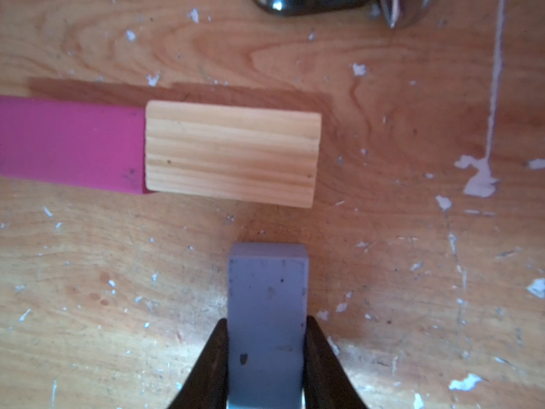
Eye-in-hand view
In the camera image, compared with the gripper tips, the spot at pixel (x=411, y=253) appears higher.
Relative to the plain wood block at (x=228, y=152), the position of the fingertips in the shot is lower.
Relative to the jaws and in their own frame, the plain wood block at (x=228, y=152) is 1.4 centimeters left, 6.6 centimeters up and 1.4 centimeters forward.
